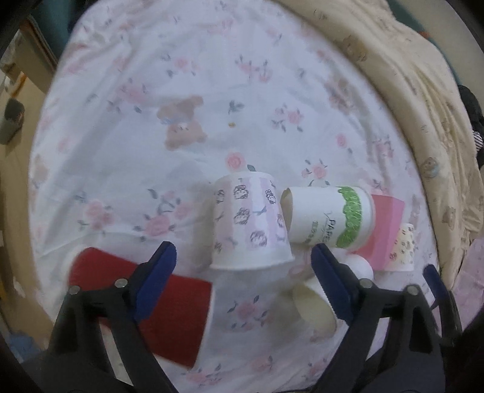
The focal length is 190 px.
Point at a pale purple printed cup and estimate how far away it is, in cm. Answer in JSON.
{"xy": [250, 221], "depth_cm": 12.8}
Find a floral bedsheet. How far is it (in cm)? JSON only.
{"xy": [188, 91], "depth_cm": 18.4}
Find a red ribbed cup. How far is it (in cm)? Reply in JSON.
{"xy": [169, 305], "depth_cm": 10.3}
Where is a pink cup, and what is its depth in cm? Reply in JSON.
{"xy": [384, 230], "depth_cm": 18.0}
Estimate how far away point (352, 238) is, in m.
0.152
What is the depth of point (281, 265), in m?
0.192
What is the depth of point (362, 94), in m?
0.245
